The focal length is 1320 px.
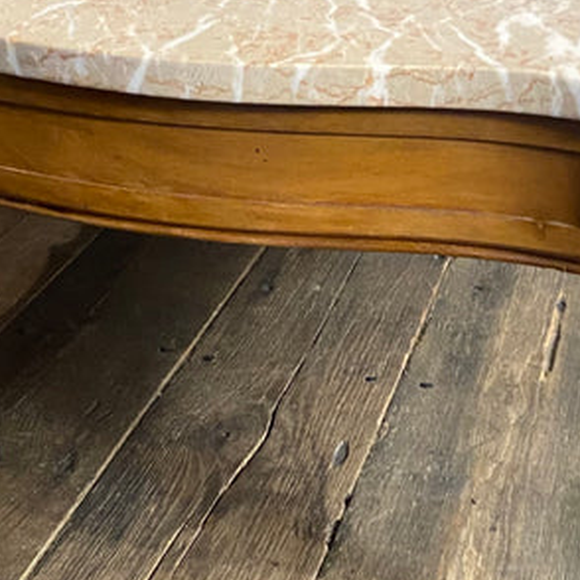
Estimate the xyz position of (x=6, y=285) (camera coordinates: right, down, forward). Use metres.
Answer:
(-0.33, -0.01, 1.52)

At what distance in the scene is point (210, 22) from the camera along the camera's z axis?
80 centimetres

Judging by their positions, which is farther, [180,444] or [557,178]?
[180,444]

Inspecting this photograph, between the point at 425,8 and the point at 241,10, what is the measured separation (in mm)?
112

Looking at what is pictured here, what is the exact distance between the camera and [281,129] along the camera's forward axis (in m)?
0.76

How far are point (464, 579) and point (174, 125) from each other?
1.52ft

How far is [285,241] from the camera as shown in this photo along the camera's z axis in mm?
811

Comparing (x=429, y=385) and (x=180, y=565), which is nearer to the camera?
(x=180, y=565)

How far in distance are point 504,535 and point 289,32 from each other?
0.50 m

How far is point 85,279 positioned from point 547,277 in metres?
0.53

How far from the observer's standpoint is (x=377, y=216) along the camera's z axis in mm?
784

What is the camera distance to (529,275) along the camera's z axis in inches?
60.5

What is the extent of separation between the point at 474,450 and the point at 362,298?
0.32 m

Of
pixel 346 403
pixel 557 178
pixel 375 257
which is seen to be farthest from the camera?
pixel 375 257

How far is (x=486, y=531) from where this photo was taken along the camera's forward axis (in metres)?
1.09

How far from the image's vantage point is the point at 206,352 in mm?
1368

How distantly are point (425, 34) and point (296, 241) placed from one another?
0.47 ft

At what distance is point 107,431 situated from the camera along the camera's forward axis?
4.06 ft

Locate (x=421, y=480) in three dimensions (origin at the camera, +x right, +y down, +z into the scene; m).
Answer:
(0.12, 0.17, 1.16)

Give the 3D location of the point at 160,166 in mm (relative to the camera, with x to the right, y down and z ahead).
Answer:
(-79, -75, 807)

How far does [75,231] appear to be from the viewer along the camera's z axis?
5.42ft

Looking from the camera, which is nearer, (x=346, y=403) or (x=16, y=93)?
(x=16, y=93)

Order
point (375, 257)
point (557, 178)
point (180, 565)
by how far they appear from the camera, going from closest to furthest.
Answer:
point (557, 178)
point (180, 565)
point (375, 257)
